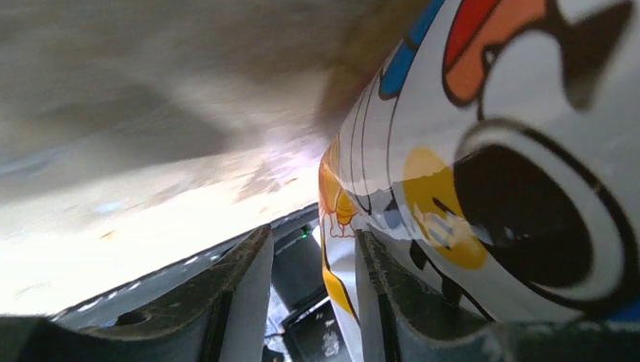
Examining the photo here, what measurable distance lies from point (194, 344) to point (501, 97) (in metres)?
0.07

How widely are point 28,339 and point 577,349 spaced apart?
4.5cm

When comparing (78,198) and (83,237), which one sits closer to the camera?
(78,198)

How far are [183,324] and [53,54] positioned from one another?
48 mm

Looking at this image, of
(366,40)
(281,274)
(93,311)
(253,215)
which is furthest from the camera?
(281,274)

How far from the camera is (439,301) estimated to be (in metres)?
0.08

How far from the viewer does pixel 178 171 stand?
0.14 m

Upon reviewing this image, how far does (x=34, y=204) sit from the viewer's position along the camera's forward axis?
0.10 meters

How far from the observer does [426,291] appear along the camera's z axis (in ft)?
0.29

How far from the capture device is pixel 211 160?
145 millimetres

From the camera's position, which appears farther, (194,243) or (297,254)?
(297,254)

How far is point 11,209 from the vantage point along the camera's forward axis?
0.10 meters

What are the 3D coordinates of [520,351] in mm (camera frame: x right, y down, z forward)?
(16, 13, 31)

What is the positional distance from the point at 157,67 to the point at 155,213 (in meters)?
0.09

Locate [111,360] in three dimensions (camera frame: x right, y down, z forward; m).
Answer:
(-0.023, 0.019, 0.045)

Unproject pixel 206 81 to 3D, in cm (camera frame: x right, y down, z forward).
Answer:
(-2.7, -2.4, 9.7)

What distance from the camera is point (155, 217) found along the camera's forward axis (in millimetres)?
163

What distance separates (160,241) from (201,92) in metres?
0.12

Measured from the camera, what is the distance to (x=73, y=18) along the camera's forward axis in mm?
61

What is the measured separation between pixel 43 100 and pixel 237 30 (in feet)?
0.13

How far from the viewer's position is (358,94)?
0.578 ft

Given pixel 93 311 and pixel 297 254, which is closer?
pixel 93 311

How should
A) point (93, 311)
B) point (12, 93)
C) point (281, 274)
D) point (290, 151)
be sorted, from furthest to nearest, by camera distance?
1. point (281, 274)
2. point (93, 311)
3. point (290, 151)
4. point (12, 93)
